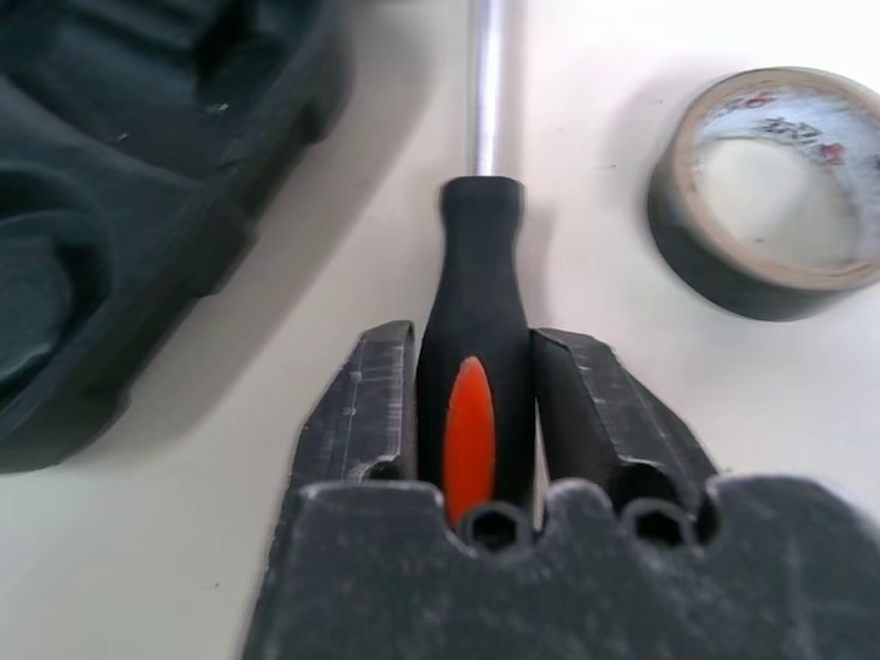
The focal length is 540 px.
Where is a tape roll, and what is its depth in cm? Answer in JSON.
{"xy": [807, 110], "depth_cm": 11.9}
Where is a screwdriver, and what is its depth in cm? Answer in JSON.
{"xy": [475, 391], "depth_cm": 8.6}
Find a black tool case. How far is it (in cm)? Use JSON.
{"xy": [157, 117], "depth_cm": 12.4}
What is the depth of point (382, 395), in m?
0.070
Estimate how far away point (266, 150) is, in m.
0.119
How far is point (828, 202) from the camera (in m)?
0.121
